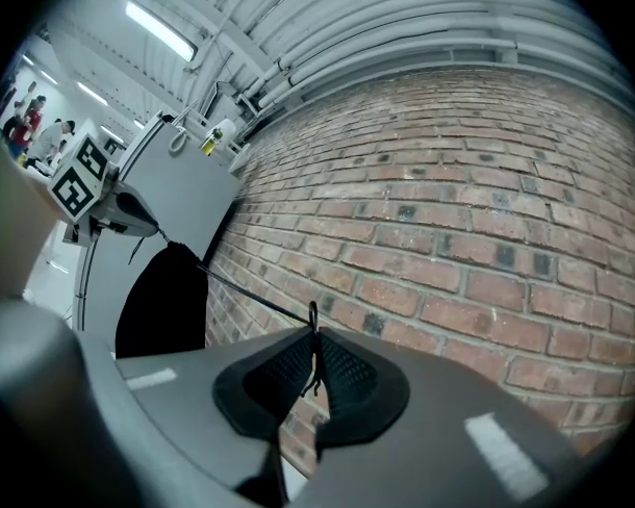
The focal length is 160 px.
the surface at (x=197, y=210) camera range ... 607 mm.
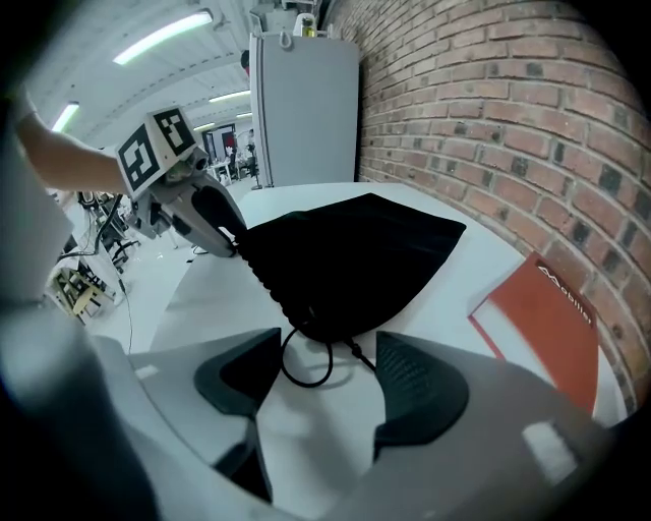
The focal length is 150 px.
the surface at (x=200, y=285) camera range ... 148 mm.
